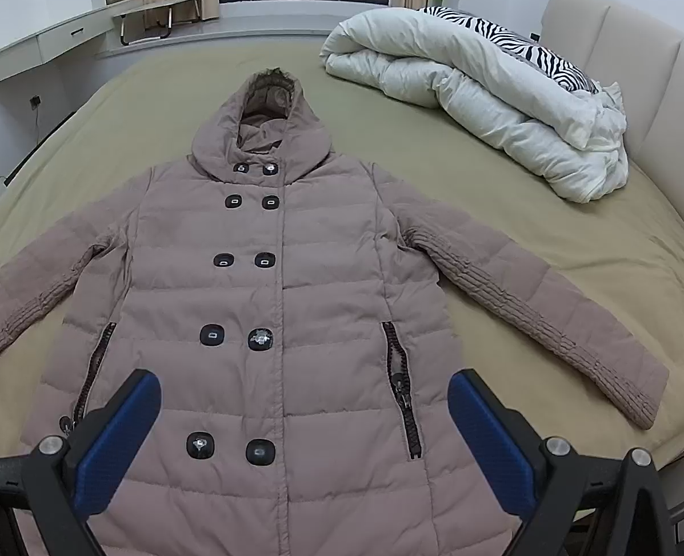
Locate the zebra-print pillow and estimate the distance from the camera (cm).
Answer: x=519, y=39, 75.5 cm
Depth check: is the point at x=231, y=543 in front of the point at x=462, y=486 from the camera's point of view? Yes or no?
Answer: Yes
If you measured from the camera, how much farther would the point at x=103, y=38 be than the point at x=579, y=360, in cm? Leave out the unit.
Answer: 119.9
